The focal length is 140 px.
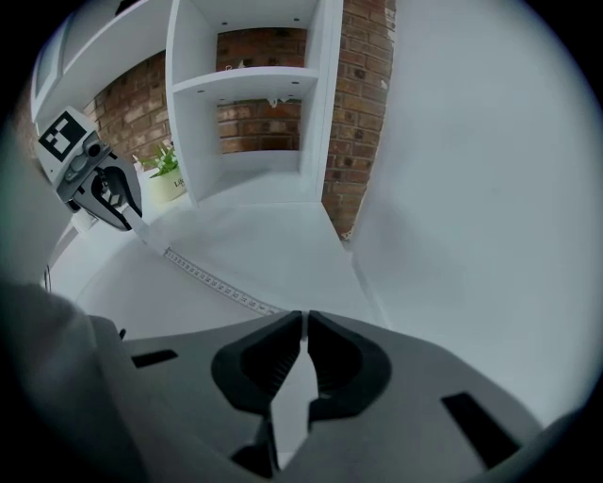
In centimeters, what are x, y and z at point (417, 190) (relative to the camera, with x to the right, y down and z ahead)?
(33.4, -15.2, 34.0)

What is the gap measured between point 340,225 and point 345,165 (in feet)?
1.053

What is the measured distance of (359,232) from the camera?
0.708 metres

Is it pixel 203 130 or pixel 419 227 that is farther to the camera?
pixel 419 227

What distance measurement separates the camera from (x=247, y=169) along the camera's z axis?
43.9cm

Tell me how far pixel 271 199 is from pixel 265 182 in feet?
0.325

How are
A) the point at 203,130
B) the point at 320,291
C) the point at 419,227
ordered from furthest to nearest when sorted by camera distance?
the point at 419,227, the point at 203,130, the point at 320,291

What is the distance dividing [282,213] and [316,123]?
0.185 meters

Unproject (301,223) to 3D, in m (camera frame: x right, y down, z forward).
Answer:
(-0.006, -0.034, 0.259)

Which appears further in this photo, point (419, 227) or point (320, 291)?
point (419, 227)

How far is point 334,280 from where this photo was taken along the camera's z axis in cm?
17.4

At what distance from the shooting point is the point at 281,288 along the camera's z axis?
162 millimetres

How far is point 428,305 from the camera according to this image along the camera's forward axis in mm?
304

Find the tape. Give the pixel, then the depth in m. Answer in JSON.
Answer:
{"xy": [212, 282], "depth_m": 0.157}

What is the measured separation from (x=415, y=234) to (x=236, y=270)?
0.469 meters

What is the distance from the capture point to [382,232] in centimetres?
51.8

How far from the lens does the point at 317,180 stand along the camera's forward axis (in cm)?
28.8

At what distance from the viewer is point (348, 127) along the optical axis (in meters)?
0.443
